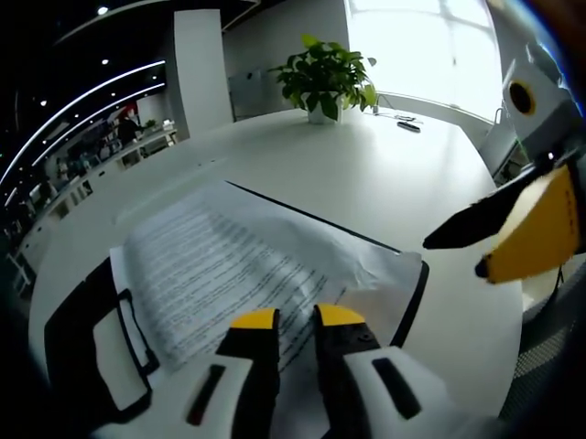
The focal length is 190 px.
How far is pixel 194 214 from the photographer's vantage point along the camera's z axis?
0.742ft

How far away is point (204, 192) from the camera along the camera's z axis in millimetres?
282

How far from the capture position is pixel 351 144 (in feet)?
1.400

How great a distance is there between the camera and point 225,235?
18.9 cm

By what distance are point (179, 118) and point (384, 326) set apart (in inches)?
120.31

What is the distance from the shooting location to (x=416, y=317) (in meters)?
0.108

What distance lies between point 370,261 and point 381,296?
32 millimetres

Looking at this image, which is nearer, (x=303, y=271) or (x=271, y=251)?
(x=303, y=271)

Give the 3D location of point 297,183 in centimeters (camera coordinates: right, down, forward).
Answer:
(0.2, -5.3, 28.0)

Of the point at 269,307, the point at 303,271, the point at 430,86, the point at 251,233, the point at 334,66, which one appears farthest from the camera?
the point at 430,86

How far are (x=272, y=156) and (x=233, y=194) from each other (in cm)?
15.9

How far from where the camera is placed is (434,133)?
58.5 cm

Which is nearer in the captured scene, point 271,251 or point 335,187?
point 271,251

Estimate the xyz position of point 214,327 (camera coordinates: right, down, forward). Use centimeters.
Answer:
(-5.6, 7.5, 11.0)

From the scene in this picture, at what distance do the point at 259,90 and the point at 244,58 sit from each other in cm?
74.8

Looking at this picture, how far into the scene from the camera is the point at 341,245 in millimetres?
160

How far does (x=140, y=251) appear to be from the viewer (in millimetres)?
170

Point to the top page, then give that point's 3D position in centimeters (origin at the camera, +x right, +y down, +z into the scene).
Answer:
[229,266], at (-5.7, 4.0, 15.5)
